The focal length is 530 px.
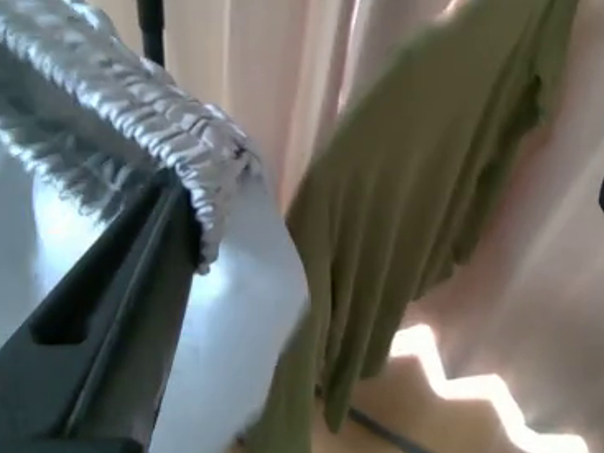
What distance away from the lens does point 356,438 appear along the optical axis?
1.078 metres

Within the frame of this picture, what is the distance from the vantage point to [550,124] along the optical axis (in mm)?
645

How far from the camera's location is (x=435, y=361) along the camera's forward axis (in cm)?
116.6

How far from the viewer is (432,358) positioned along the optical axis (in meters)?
1.171
